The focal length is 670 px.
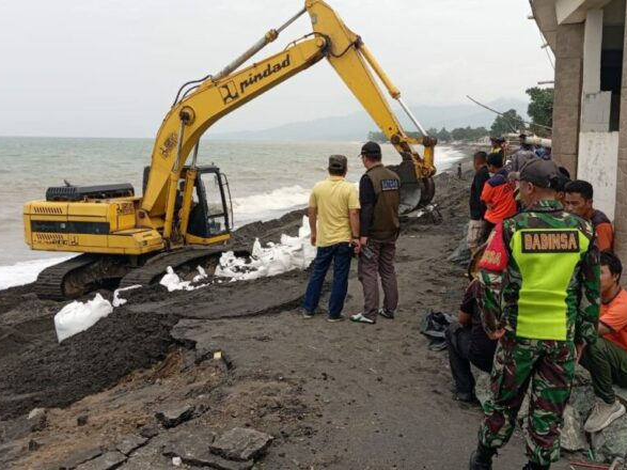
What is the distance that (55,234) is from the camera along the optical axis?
441 inches

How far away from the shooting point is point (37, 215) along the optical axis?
11334 mm

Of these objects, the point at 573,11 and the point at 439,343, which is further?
the point at 573,11

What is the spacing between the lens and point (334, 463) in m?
4.19

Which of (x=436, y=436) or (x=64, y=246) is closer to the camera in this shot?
(x=436, y=436)

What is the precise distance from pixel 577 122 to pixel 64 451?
7719 mm

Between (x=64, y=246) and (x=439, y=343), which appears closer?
(x=439, y=343)

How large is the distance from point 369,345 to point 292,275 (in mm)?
3415

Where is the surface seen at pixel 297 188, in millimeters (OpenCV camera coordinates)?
(-810, -2387, 34397)

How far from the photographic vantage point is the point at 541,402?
3479 millimetres

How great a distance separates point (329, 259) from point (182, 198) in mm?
4982

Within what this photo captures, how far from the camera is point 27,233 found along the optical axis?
11.6 metres

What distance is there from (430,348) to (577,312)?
2.88m

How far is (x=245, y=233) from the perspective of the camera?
18574mm

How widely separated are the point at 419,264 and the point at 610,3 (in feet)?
15.0

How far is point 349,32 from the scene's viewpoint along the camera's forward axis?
10.9m

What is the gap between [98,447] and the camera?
4.41m

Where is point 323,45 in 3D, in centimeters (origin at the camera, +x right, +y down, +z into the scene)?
(16, -302, 1064)

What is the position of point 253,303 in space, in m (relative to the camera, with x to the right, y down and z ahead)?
(-0.73, 0.84, 8.20)

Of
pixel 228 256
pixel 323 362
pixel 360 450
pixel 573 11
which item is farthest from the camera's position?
pixel 228 256

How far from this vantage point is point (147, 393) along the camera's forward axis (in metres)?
5.59

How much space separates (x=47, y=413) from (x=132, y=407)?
3.04ft

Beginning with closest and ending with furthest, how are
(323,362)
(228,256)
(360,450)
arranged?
(360,450) → (323,362) → (228,256)
